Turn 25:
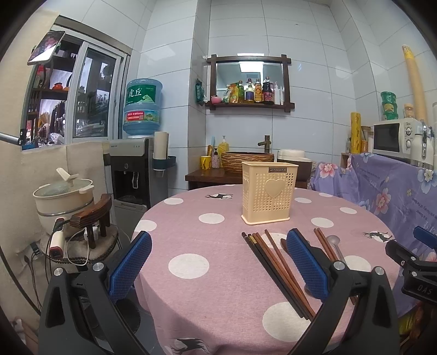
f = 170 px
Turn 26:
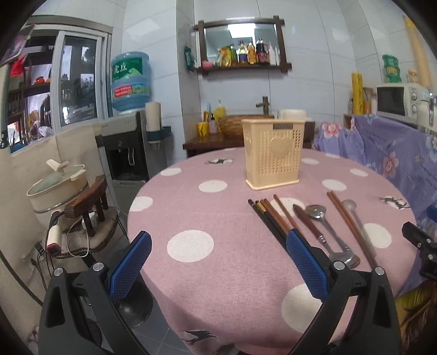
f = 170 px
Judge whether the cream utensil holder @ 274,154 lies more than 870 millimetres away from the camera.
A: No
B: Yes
A
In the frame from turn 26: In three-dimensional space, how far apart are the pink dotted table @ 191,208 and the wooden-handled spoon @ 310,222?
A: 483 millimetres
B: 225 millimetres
B
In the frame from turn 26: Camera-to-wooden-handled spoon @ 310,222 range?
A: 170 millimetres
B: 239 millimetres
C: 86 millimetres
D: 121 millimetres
B
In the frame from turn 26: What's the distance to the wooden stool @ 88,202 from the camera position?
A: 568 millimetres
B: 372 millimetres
B
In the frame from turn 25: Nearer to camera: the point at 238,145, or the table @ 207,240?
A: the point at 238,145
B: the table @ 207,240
B
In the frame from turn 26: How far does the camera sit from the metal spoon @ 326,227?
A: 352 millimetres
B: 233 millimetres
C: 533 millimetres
B
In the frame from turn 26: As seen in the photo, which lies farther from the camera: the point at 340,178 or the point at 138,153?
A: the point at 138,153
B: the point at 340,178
A
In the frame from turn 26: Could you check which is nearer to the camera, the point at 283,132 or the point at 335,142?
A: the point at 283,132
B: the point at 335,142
A
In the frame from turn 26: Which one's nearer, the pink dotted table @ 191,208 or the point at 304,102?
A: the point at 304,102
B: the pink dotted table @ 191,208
B
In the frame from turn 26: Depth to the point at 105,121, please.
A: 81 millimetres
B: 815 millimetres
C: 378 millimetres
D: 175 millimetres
B
